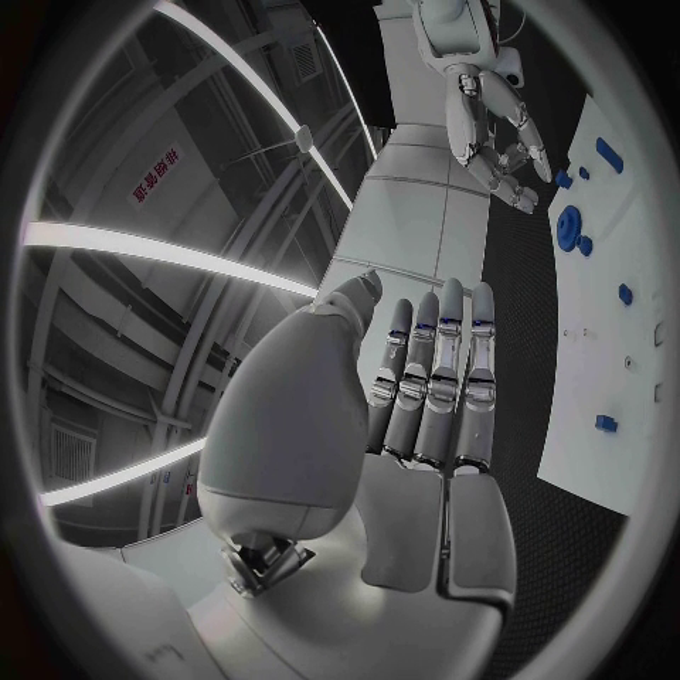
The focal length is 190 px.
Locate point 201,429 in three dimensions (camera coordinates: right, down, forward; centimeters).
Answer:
(-164.4, 83.2, 175.1)

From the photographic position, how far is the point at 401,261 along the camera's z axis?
1.28m

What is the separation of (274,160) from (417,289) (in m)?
2.48

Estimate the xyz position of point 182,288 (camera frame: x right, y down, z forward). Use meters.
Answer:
(-1.592, -0.410, 1.450)

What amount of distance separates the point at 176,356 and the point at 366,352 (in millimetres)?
1869

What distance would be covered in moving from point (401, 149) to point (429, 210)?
95.2cm

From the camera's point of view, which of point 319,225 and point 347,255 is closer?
point 347,255

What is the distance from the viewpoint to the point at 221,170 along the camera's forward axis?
1.65 m

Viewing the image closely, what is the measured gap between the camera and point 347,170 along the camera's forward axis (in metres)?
3.17

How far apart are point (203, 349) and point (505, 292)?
2.22 meters

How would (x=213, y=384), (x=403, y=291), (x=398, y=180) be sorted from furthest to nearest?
1. (x=213, y=384)
2. (x=398, y=180)
3. (x=403, y=291)

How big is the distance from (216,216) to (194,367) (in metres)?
1.27

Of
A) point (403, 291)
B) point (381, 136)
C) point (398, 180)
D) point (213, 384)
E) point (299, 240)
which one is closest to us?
point (403, 291)

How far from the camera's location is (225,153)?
1.61 meters

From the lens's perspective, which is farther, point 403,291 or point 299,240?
point 299,240

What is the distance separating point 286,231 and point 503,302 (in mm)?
2563

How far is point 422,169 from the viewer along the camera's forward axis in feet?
4.74

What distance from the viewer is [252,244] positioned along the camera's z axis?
1.94 m

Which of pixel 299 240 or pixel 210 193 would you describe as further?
pixel 299 240

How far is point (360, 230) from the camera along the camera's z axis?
58.23 inches

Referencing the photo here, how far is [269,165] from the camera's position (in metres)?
2.08

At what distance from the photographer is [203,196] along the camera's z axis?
4.500 feet

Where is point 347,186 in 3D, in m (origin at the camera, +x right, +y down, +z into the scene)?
(0.077, -2.419, 3.281)
